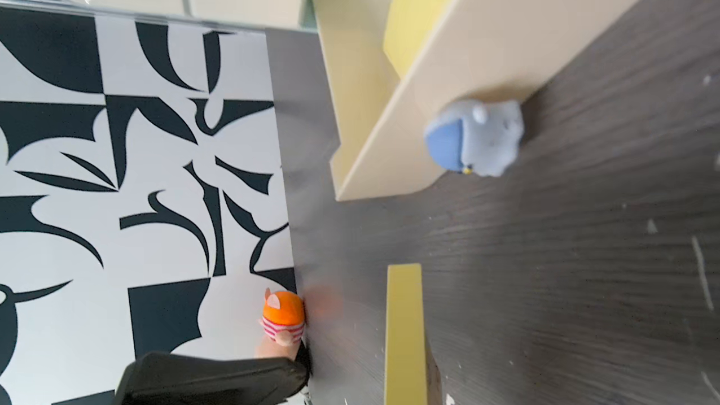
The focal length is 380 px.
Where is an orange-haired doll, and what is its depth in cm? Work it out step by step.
Position in the image: (283, 306)
Edge pixels: (260, 322), (303, 329)
Size in the image = sqrt((303 - 260)^2 + (329 - 322)^2) = 44 px
True size ≈ 7.5 cm
Distance = focal length * true size / size in the image = 380 * 7.5 / 44 = 64.8 cm
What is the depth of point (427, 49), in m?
0.102
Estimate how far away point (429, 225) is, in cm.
22.3
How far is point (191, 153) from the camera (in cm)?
73.4
